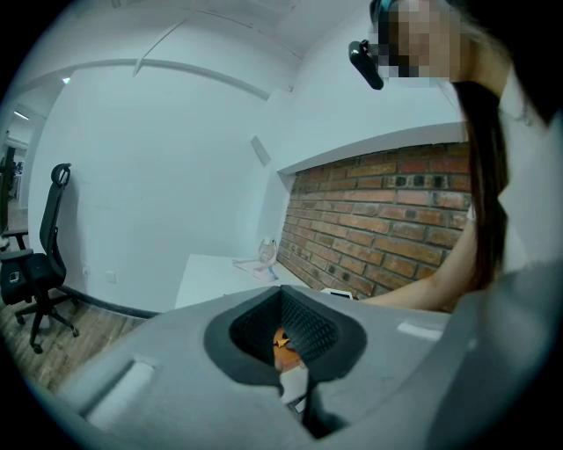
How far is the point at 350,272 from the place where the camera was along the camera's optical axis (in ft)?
1.637

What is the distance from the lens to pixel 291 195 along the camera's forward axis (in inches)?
39.64

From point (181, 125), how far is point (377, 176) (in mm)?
1241

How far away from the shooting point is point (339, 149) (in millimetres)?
495

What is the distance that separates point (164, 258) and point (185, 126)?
38.19 inches

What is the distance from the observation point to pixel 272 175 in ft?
3.095

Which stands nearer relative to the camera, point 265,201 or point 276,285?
point 276,285

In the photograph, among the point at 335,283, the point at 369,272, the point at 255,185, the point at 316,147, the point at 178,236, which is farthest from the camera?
the point at 255,185

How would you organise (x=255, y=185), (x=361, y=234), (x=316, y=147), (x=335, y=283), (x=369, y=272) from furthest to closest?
(x=255, y=185) > (x=316, y=147) > (x=335, y=283) > (x=361, y=234) > (x=369, y=272)

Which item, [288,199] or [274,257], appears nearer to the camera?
[274,257]

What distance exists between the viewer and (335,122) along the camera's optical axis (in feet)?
1.633

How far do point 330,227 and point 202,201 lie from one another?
0.845 m

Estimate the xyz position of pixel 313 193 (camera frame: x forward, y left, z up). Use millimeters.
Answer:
(792, -199, 184)

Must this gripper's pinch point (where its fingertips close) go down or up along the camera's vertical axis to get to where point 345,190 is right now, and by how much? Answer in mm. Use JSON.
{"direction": "up", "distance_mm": 215}

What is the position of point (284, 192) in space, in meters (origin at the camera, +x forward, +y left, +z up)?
(1.010, -0.026, 0.238)

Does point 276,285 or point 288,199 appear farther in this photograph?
point 288,199

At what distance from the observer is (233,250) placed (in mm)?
1001

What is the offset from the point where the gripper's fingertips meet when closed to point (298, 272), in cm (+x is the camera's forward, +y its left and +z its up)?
(66.1, -9.7, -24.1)

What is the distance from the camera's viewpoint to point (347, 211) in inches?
22.35

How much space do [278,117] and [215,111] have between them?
502mm

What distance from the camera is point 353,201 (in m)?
0.551

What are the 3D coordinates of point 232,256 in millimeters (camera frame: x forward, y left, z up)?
(1001, 384, -260)

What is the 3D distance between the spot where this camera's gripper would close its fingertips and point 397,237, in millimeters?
471

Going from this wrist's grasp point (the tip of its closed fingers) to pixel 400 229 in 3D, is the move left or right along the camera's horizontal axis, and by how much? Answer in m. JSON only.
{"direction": "right", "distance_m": 0.402}

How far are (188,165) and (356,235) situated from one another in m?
1.090

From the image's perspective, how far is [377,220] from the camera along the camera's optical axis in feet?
1.457

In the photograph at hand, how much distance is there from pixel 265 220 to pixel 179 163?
0.736 metres
